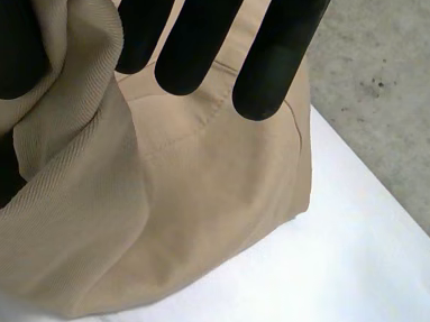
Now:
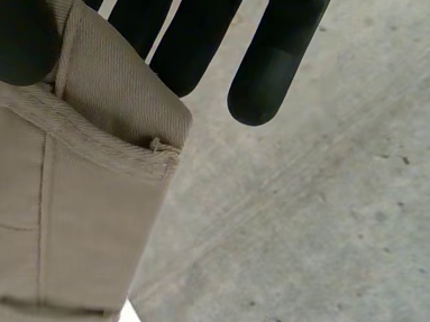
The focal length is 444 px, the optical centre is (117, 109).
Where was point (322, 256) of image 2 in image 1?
out of view
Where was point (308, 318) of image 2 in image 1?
out of view
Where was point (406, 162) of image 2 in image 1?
out of view
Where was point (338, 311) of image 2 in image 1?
out of view
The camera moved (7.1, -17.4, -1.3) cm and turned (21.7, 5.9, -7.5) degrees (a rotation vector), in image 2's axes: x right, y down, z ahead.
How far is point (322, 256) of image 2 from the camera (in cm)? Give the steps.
Match in image 1: out of view, so can't triangulate
Depth ≈ 56.7 cm
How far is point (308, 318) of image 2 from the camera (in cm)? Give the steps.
Match in image 1: out of view, so can't triangulate
Depth ≈ 55.5 cm
